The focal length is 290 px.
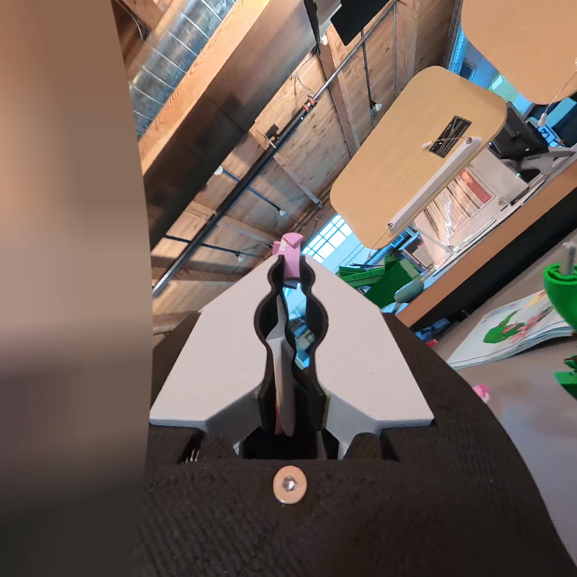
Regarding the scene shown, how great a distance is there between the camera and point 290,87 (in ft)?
11.554

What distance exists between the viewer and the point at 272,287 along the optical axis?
0.109m

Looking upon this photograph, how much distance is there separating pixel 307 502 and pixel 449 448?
0.103ft

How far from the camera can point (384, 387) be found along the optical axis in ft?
0.235

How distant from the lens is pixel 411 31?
151.64 inches

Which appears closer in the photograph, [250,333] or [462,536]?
[462,536]

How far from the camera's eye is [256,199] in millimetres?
4909

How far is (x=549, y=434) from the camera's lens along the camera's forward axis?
166 millimetres

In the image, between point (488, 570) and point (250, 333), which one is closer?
point (488, 570)

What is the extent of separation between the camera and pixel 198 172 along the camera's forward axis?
7.806 feet

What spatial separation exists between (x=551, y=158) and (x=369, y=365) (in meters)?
0.766

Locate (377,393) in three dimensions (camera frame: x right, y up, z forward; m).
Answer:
(0.021, -0.025, 0.070)

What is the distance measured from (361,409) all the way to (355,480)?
0.017 meters

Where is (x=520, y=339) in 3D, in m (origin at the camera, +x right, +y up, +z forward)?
(0.216, -0.046, 0.267)

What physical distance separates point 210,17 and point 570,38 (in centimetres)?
199.7

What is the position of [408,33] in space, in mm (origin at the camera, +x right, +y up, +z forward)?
(1661, 3523, 3912)

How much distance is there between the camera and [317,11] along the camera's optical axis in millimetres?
625

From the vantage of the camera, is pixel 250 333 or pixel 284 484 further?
pixel 250 333

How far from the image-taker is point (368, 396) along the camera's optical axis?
6.9cm

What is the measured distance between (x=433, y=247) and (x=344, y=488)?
2.800ft

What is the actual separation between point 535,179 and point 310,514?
78.8 cm
